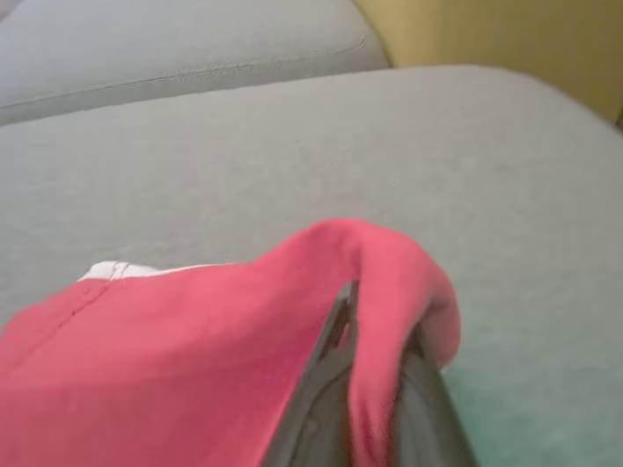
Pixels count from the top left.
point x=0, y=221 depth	0.263 m
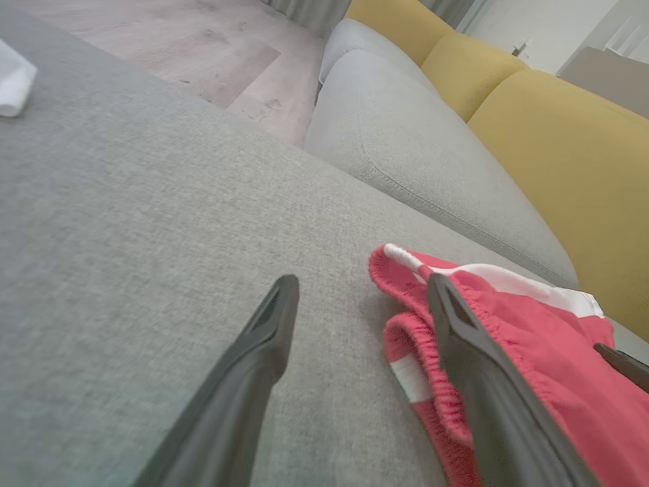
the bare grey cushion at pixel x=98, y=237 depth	0.128 m
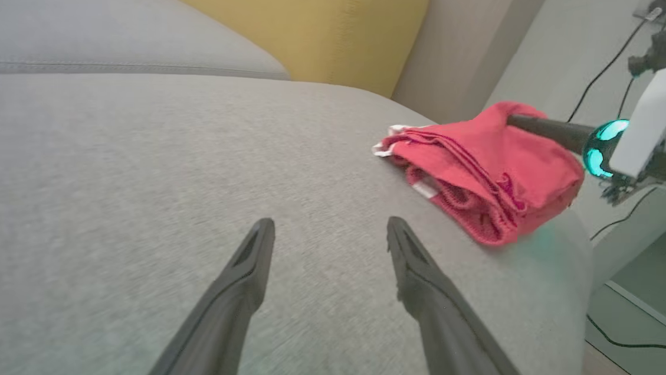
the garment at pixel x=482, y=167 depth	0.245 m
